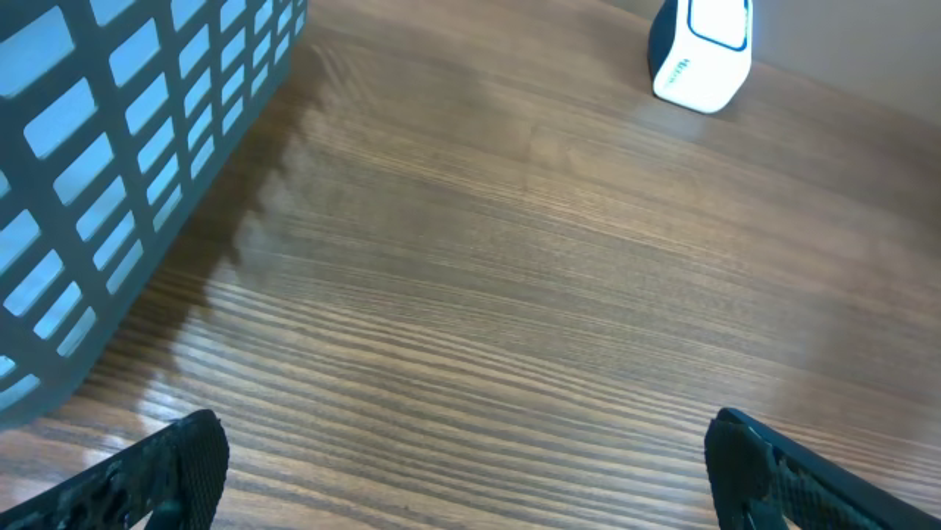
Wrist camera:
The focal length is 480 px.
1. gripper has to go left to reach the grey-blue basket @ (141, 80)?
yes
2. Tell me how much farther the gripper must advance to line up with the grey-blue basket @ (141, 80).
0.113 meters more.
